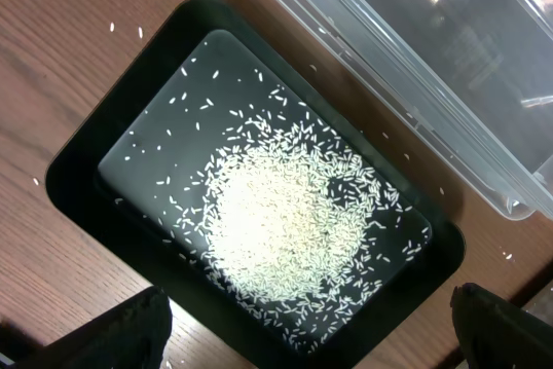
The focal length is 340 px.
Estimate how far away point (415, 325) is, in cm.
30.2
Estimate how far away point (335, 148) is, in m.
0.27
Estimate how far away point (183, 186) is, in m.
0.27
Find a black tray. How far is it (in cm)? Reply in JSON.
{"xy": [78, 193], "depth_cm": 25.4}
